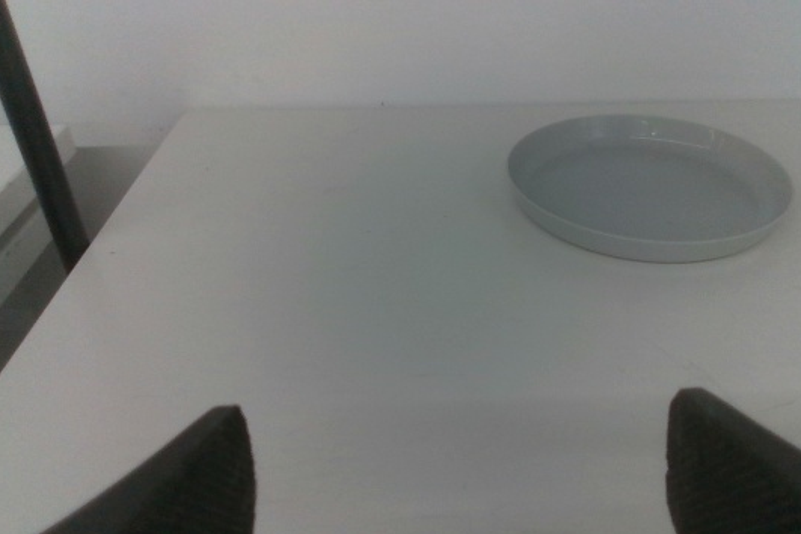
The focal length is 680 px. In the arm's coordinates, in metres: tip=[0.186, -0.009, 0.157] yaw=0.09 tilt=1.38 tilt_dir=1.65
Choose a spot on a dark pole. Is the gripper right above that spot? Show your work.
Dark pole: at (49, 201)
Where the gripper would land: below the image
Error right in the image ≈ -0.239 m
Error up in the image ≈ 0.297 m
Image right, in the arm's axes = (cos(yaw), sin(yaw)) = (cos(0.09), sin(0.09)) = (0.996, 0.090)
Image up, in the arm's axes = (-sin(yaw), cos(yaw)) = (-0.090, 0.996)
Move = error right · image right + error up · image up = -0.239 · (0.996, 0.090) + 0.297 · (-0.090, 0.996) = (-0.265, 0.274) m
New position = tip + move = (0.186, -0.009) + (-0.265, 0.274) = (-0.079, 0.265) m
Distance to move = √((-0.265)² + 0.274²) = 0.381 m
Lined up (within 0.02 m)? 0.381 ≥ 0.02, so no
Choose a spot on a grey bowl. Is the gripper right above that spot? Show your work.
Grey bowl: at (652, 189)
Where the gripper would land: below the image
Error right in the image ≈ 0.150 m
Error up in the image ≈ 0.353 m
Image right, in the arm's axes = (cos(yaw), sin(yaw)) = (cos(0.09), sin(0.09)) = (0.996, 0.090)
Image up, in the arm's axes = (-sin(yaw), cos(yaw)) = (-0.090, 0.996)
Move = error right · image right + error up · image up = 0.150 · (0.996, 0.090) + 0.353 · (-0.090, 0.996) = (0.118, 0.365) m
New position = tip + move = (0.186, -0.009) + (0.118, 0.365) = (0.304, 0.356) m
Distance to move = √(0.118² + 0.365²) = 0.384 m
Lined up (within 0.02 m)? 0.384 ≥ 0.02, so no
